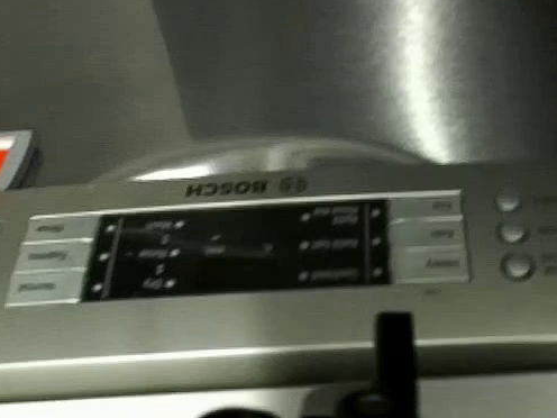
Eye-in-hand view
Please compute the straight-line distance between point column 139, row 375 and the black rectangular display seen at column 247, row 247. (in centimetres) 6.4 cm
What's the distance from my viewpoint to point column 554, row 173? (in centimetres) 33.2 cm
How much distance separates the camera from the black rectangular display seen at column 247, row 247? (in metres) 0.332 m
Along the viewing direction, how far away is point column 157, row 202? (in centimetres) 35.7 cm
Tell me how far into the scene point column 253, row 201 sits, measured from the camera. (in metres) 0.347 m
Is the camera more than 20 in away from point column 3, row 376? no
